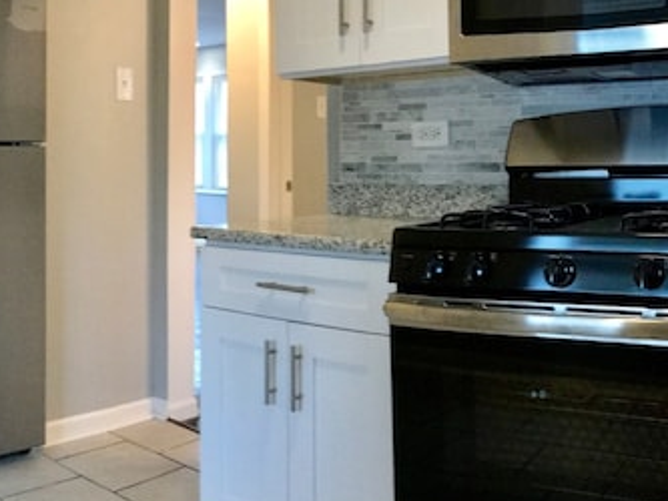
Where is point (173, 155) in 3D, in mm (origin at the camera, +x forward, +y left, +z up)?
(3490, 647, 383)

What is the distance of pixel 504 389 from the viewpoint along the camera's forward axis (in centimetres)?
173

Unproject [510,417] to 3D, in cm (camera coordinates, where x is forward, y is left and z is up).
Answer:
(173, -34, -33)

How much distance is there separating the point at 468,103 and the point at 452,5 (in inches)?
16.9

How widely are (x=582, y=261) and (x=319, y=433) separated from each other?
0.76m

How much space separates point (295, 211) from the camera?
575cm

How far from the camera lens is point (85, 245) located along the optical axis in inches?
130

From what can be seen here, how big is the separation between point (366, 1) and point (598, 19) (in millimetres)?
634

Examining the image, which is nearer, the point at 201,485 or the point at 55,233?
the point at 201,485

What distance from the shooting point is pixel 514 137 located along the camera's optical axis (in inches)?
93.2

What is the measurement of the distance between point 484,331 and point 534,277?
0.15 meters

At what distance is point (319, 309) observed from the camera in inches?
80.0

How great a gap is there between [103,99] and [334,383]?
1.82 m

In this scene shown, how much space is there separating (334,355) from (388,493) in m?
0.33

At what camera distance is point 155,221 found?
139 inches

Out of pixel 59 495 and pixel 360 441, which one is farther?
pixel 59 495

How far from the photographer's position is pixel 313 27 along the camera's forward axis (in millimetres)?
2430

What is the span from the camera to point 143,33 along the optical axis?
3453 mm

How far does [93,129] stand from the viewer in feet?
10.8

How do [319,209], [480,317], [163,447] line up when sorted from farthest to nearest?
[319,209], [163,447], [480,317]

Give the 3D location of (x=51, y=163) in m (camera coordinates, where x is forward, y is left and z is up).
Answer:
(3.18, 1.04, 0.32)

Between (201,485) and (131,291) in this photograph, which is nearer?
(201,485)

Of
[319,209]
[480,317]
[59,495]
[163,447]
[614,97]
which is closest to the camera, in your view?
[480,317]
